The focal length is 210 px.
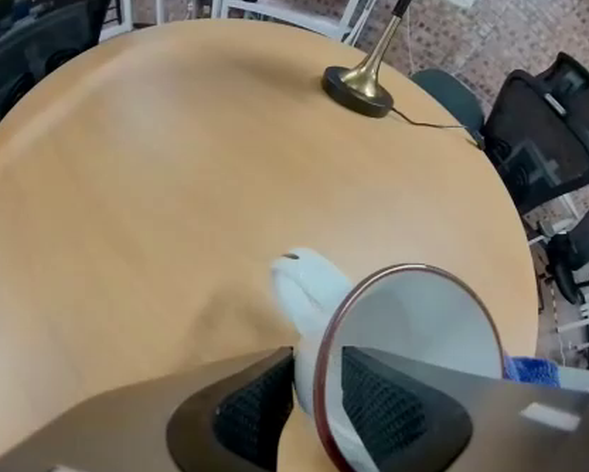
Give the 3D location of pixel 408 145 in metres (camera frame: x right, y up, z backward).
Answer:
(0.183, 0.151, -0.308)

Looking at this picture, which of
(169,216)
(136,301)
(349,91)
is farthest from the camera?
(349,91)

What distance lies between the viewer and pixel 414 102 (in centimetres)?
42.8

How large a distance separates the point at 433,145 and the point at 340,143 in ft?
0.738

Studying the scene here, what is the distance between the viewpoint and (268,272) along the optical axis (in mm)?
160

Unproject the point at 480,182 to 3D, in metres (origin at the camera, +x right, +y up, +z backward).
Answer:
(0.373, 0.115, -0.337)

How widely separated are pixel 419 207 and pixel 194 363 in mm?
278

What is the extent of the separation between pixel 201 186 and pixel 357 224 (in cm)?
14.9

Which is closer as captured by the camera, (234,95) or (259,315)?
(259,315)

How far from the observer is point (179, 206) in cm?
16.9

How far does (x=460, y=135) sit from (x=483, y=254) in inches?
14.94

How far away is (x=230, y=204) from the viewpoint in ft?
0.593

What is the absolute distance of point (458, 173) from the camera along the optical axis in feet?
1.042

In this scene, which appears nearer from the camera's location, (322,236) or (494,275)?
(322,236)

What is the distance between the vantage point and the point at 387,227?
210 mm

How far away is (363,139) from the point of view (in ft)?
0.909

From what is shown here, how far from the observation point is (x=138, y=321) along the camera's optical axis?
0.122 metres

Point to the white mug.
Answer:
(425,325)
